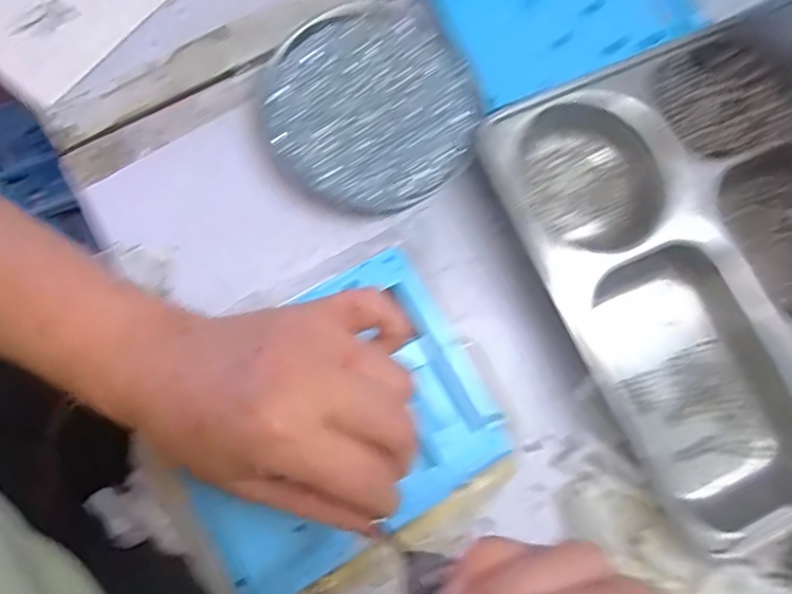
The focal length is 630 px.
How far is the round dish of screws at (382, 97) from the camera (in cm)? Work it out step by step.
Edges: (256, 110), (481, 110)
True span: about 14.6 cm
Apparent span = 481 - 256 = 225 px
Distance from the camera = focal length * true span / apparent span = 630 * 14.6 / 225 = 40.9 cm
